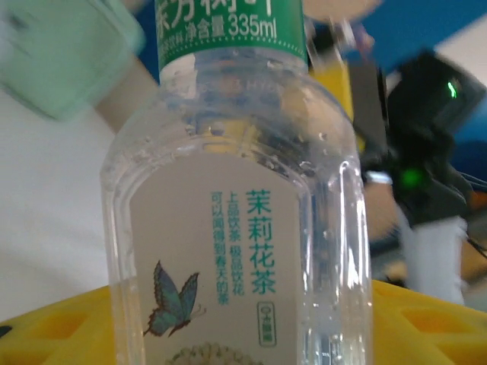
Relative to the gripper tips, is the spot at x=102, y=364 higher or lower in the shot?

lower

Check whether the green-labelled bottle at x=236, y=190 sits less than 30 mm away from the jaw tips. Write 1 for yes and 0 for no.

0

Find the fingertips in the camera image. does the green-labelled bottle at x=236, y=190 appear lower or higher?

higher

